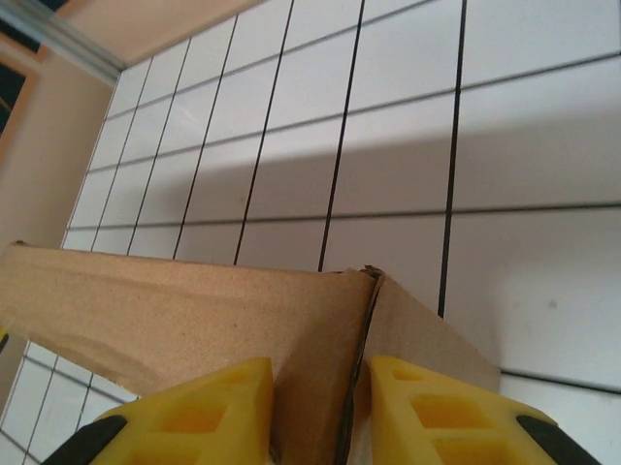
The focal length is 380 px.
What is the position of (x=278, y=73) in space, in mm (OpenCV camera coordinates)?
(-35, -181, 423)

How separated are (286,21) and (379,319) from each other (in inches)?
17.56

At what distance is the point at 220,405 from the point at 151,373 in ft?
0.207

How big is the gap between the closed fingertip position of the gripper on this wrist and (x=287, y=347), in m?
0.010

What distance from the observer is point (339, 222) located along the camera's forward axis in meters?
0.317

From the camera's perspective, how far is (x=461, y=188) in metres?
0.267

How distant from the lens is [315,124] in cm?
36.7

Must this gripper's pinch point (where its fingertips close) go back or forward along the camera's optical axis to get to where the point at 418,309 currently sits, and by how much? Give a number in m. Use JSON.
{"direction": "forward", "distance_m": 0.023}

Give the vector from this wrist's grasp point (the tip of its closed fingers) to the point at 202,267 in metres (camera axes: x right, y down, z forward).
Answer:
(-0.037, -0.024, 0.033)

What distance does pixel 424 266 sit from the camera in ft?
0.868

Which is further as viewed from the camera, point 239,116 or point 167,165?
point 167,165

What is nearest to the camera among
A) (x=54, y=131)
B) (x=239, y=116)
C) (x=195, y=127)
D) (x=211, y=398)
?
(x=211, y=398)

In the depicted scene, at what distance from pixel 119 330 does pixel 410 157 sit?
23.6cm

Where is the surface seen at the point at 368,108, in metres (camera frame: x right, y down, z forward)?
(0.051, -0.112, 0.336)

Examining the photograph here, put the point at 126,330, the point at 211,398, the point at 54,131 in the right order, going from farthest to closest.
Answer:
the point at 54,131
the point at 126,330
the point at 211,398

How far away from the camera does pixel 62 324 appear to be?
0.559 ft

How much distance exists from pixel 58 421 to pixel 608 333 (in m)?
0.559

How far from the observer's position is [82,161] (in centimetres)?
68.3

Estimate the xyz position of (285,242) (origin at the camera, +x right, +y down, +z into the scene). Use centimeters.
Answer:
(-2.2, 0.5, 34.3)

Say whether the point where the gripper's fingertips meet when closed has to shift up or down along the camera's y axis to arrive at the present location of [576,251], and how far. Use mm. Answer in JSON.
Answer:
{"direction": "up", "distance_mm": 26}

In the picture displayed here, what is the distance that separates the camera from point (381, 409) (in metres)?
0.071

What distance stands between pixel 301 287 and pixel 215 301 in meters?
0.031

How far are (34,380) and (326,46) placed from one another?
1.893 ft

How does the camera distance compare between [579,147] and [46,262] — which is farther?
[579,147]

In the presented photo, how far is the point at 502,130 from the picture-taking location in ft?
0.862

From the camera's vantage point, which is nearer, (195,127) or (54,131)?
(195,127)

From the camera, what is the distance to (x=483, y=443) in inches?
2.23
